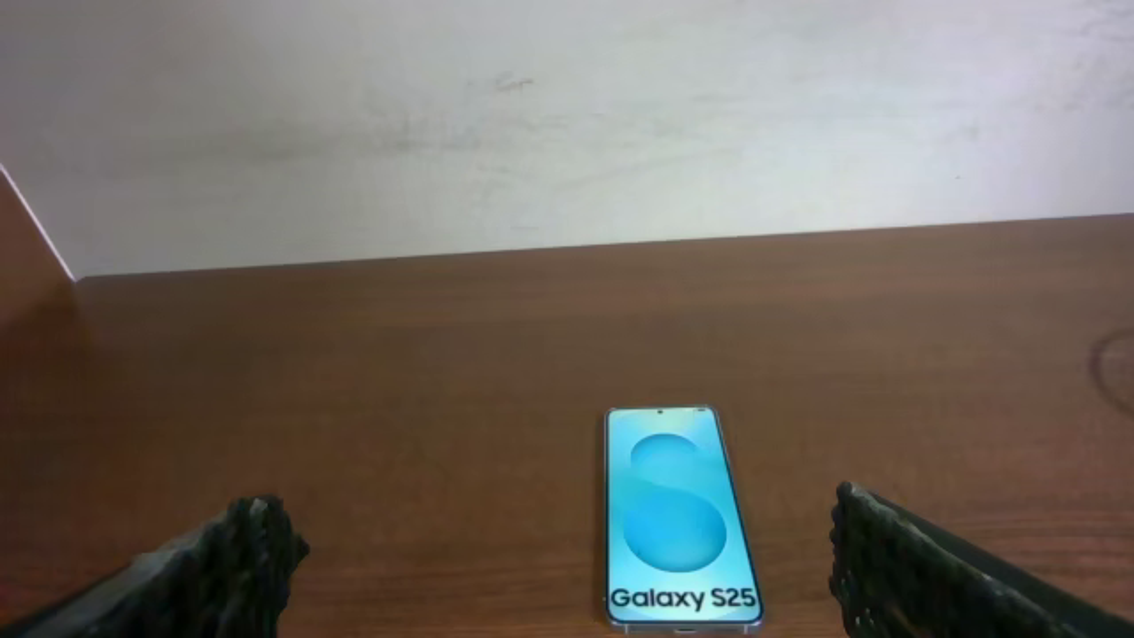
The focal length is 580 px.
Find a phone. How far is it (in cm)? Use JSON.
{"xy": [683, 587], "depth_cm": 26.0}
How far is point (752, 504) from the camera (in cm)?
30.7
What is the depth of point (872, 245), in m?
0.576
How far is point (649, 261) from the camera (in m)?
0.580
